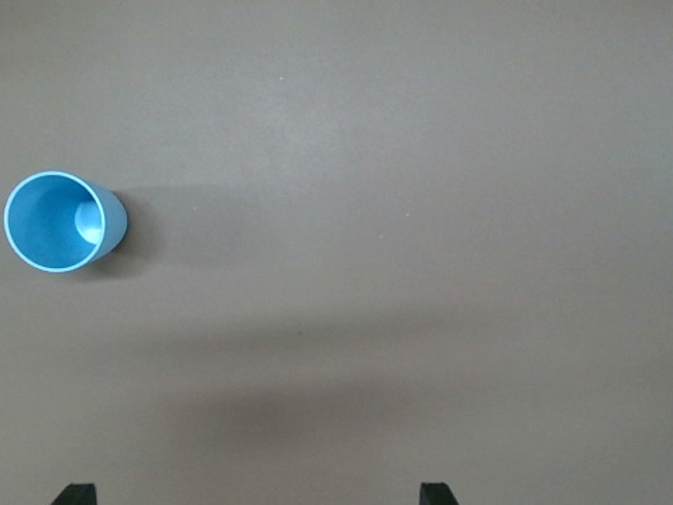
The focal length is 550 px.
Question: Using depth, how far is pixel 429,381 from pixel 146,61?
Answer: 41.2 centimeters

Question: For this image, determine the depth of pixel 429,381.
Answer: 55.8 centimeters

Question: dist pixel 13,384 to pixel 219,470?
Answer: 22.8 centimeters

Question: depth of pixel 501,162
Answer: 53.9 centimeters

